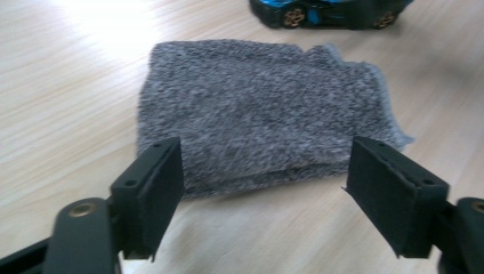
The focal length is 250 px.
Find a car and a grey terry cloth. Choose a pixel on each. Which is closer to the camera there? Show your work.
Car: pixel (335, 15), depth ~ 22.1 cm
Grey terry cloth: pixel (266, 105), depth ~ 12.0 cm
Comparison: 12.0 < 22.1
Answer: grey terry cloth
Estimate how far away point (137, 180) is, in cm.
6.6
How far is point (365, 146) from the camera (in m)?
0.083
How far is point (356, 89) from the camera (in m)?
0.134
